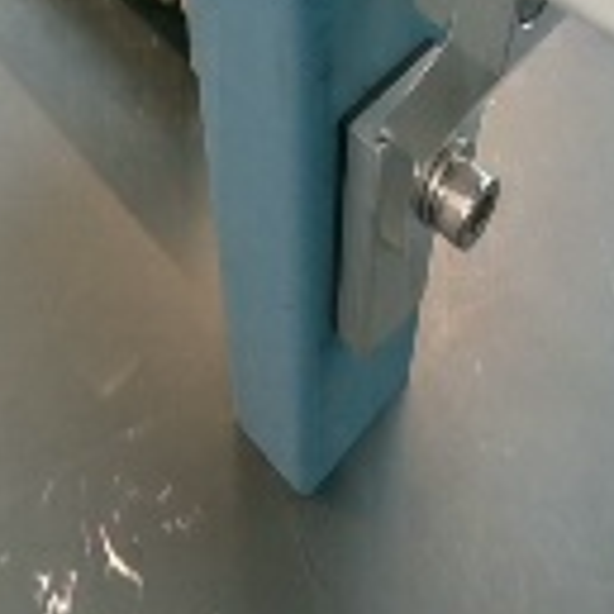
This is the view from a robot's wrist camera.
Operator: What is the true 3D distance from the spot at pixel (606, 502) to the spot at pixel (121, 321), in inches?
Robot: 5.0 in
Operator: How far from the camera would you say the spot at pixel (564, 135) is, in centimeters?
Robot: 23.0 cm
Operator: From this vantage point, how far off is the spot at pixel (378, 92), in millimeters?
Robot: 123 mm
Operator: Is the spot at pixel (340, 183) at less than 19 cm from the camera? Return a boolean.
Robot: true
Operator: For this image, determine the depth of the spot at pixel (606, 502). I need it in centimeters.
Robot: 17.2 cm
